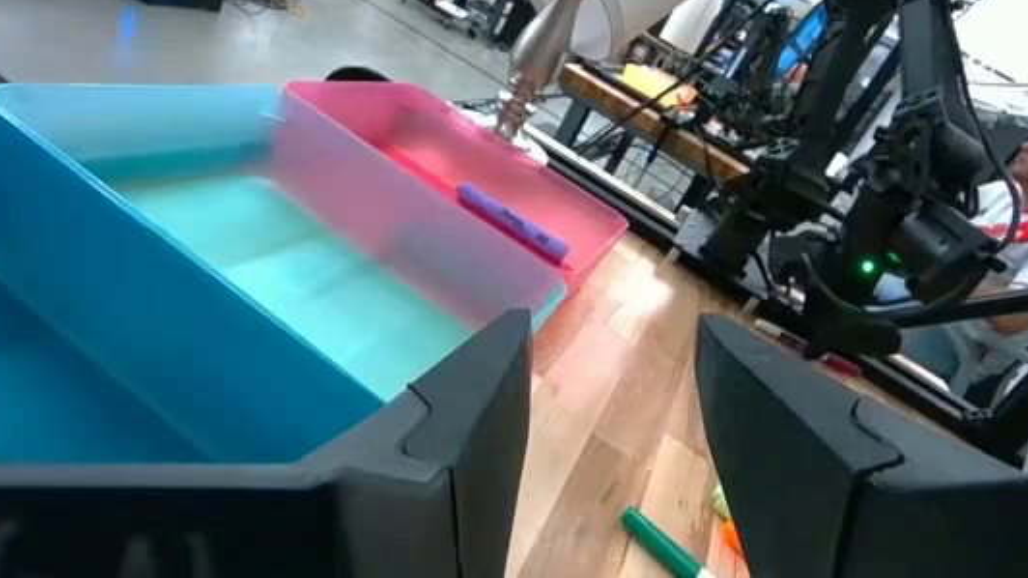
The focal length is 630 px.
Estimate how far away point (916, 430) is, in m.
0.067
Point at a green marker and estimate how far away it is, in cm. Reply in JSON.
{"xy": [665, 549], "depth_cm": 32.0}
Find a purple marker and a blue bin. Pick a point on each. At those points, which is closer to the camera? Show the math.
Purple marker: at (536, 232), depth ~ 57.4 cm
Blue bin: at (120, 362), depth ~ 26.0 cm
Compare the depths: 26.0 < 57.4
Answer: blue bin
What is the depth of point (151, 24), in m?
2.810
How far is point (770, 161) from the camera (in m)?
0.698
